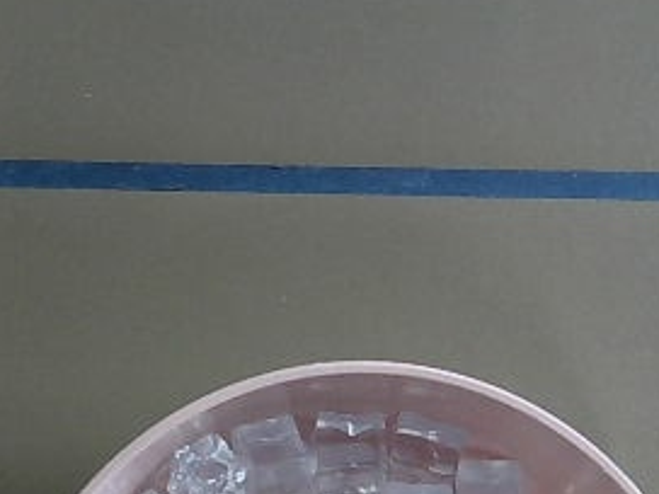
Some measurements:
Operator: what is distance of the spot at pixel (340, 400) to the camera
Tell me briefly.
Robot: The camera is 343 mm from the spot at pixel (340, 400).
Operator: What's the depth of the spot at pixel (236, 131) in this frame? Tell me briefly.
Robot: Maybe 411 mm.
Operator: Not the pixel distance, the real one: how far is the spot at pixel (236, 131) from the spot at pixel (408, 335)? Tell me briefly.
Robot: Approximately 97 mm.
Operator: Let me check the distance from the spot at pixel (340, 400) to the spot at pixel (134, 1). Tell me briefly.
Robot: Close to 170 mm.
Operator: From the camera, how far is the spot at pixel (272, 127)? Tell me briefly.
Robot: Close to 412 mm.
